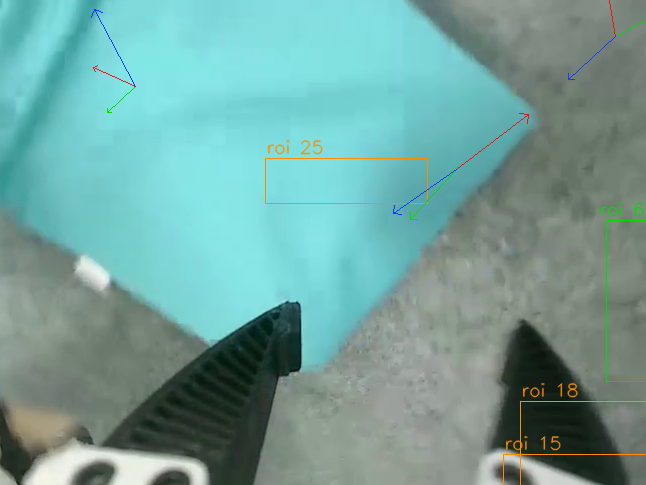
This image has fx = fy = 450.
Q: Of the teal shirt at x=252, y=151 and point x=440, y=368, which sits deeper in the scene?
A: point x=440, y=368
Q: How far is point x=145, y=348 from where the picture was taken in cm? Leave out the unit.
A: 21.6
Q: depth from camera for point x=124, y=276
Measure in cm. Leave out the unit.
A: 20.2
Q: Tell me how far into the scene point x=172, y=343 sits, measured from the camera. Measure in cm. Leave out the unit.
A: 21.4
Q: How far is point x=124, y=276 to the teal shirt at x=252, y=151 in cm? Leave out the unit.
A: 8.2
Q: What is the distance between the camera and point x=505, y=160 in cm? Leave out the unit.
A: 17.8
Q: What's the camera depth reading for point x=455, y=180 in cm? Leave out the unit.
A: 18.2
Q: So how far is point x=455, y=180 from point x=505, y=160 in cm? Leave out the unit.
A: 2.0
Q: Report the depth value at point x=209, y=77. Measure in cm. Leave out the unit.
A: 16.9
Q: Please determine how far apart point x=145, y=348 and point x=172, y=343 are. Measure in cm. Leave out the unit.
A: 1.3
